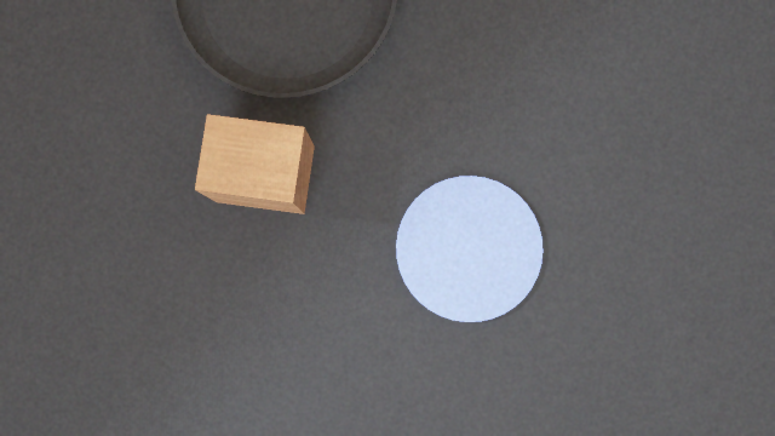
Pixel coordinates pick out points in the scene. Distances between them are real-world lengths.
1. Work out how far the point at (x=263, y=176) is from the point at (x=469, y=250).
0.143 m.
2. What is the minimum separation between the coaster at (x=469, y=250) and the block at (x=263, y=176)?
0.063 m.
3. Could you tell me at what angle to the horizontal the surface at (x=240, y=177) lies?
0 deg.
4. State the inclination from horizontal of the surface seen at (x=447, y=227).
0 deg.
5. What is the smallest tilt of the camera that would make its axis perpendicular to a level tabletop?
6 deg.
